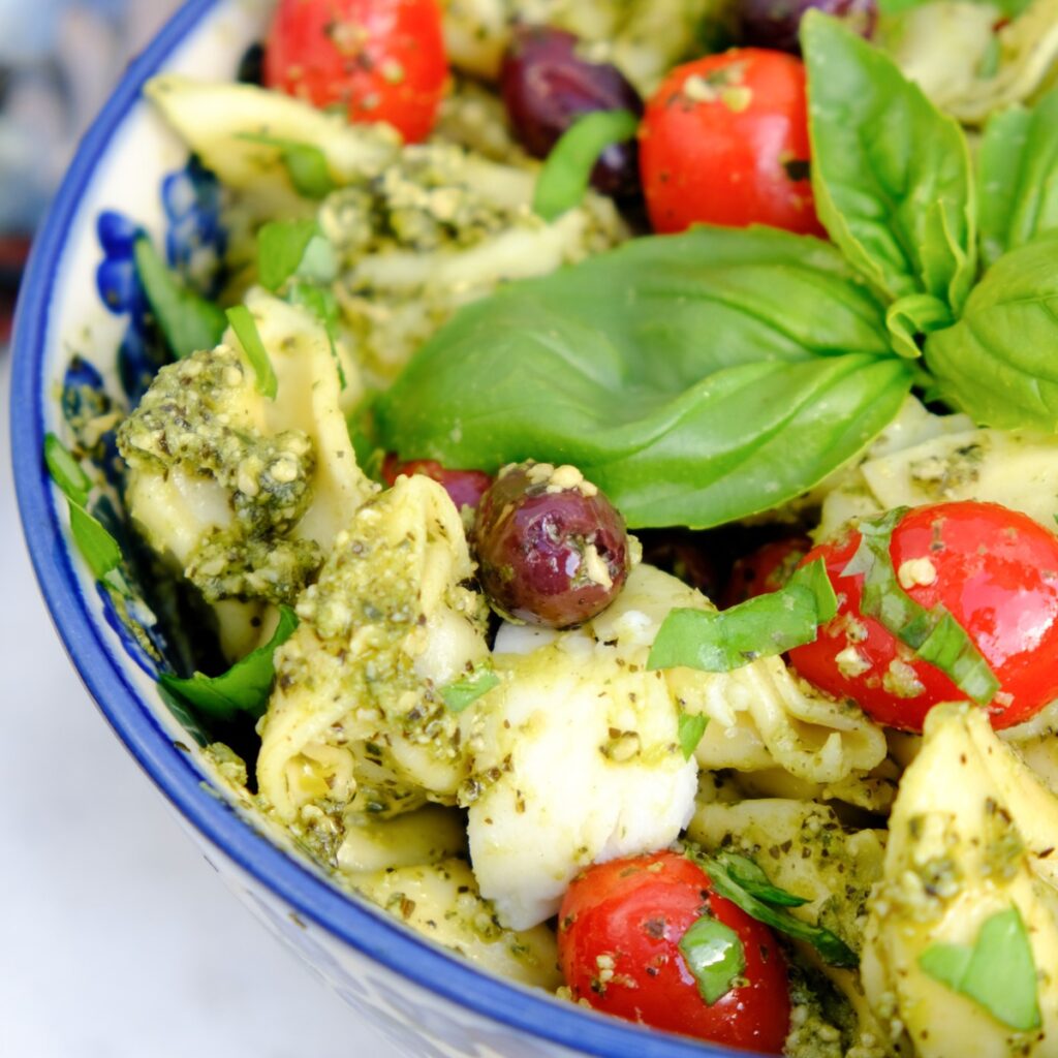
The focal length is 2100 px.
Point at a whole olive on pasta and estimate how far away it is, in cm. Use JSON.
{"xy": [567, 97], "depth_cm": 26.9}
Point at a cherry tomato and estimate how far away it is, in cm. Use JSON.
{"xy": [652, 962], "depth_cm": 20.4}
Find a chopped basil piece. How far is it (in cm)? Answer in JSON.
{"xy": [913, 615], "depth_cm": 20.8}
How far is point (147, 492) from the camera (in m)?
0.225
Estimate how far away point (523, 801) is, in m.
0.212
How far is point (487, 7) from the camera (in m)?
0.283
